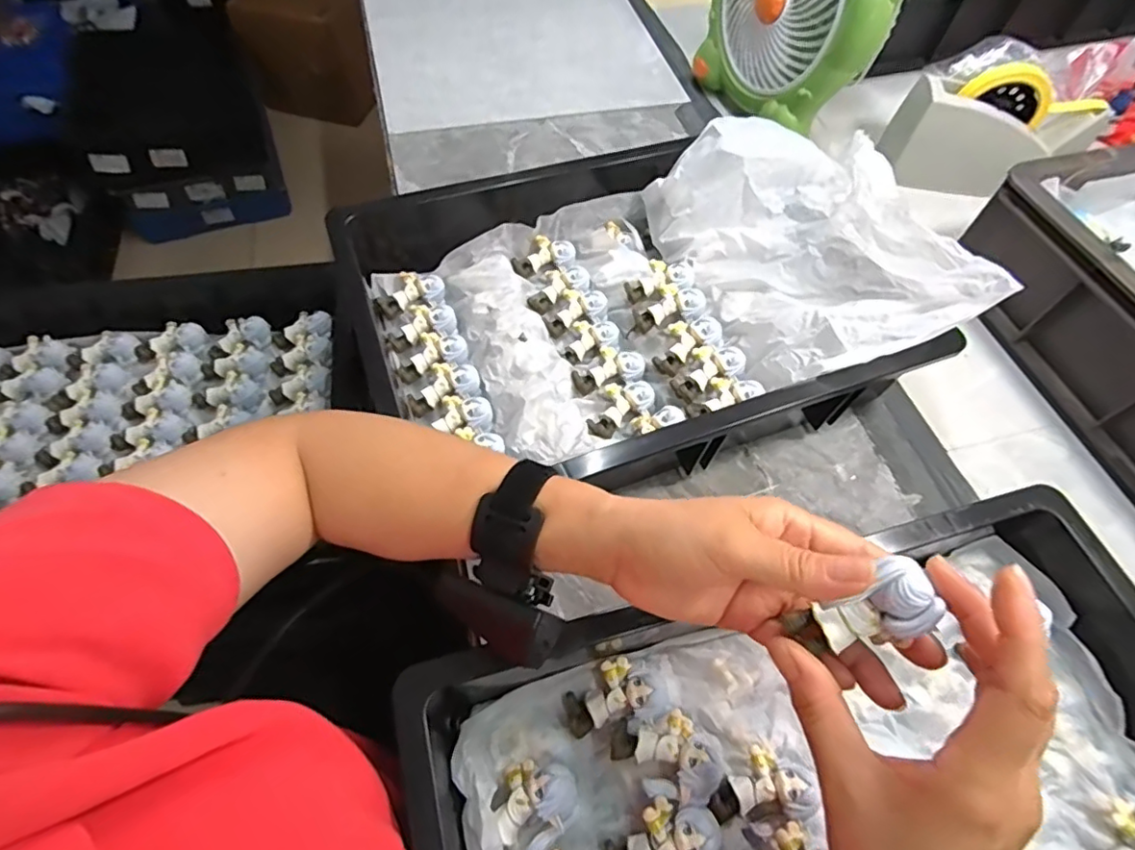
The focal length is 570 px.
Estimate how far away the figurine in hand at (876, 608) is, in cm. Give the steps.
Endpoints: (803, 646), (927, 575)
True size ≈ 6.0 cm
Apparent size = √((927 - 803)² + (646 - 575)²) = 143 px
Depth = focal length × true size / apparent size = 570 × 6.0 / 143 = 23.9 cm
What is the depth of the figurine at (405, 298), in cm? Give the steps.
Endpoints: (374, 302), (442, 280)
True size ≈ 6.6 cm
Apparent size = √((442 - 374)² + (302 - 280)²) = 71 px
Depth = focal length × true size / apparent size = 570 × 6.6 / 71 = 53.0 cm
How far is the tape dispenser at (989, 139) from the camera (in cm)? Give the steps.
Endpoints: (897, 109), (1087, 148)
True size ≈ 21.2 cm
Apparent size = √((1087 - 897)² + (148 - 109)²) = 194 px
Depth = focal length × true size / apparent size = 570 × 21.2 / 194 = 62.3 cm
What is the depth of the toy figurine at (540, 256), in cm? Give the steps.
Endpoints: (513, 264), (573, 244)
True size ≈ 6.0 cm
Apparent size = √((573 - 513)² + (264 - 244)²) = 63 px
Depth = focal length × true size / apparent size = 570 × 6.0 / 63 = 54.3 cm
